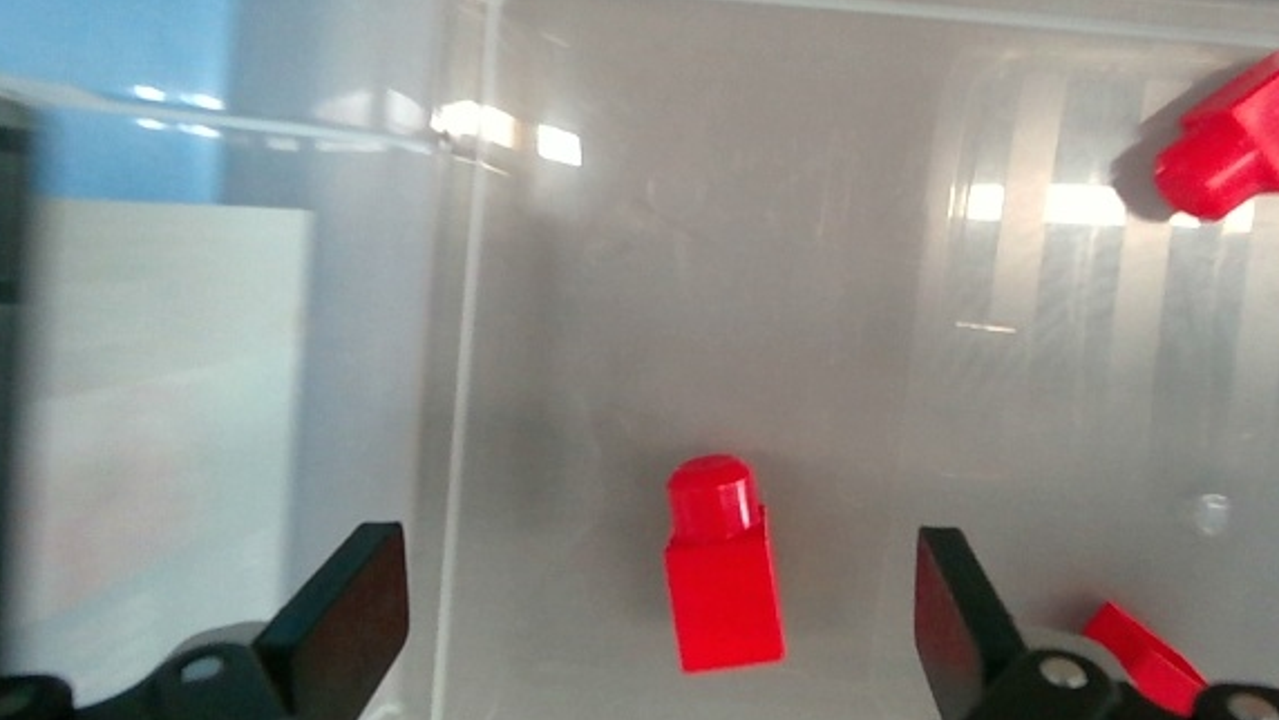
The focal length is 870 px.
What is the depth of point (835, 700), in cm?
28.6
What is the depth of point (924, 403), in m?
0.281
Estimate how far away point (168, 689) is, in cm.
10.2
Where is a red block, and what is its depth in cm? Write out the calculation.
Position in the image: (723, 566)
Endpoints: (703, 456), (735, 668)
Span in pixels = √((735 - 703)² + (668 - 456)²) = 214 px
Physical span ≈ 6.2 cm
Depth = focal length × physical span / span in pixels = 870 × 6.2 / 214 = 25.2 cm
